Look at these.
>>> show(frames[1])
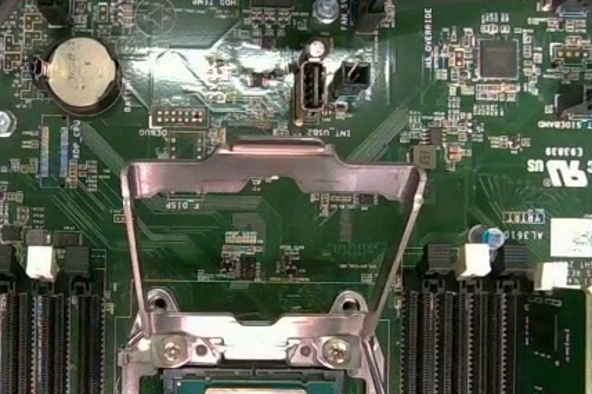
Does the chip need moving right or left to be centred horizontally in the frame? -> Left
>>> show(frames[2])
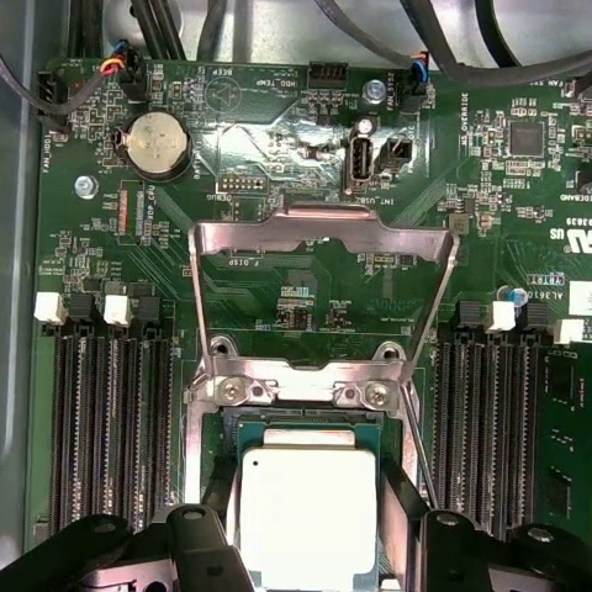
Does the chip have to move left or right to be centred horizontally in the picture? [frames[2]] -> Left
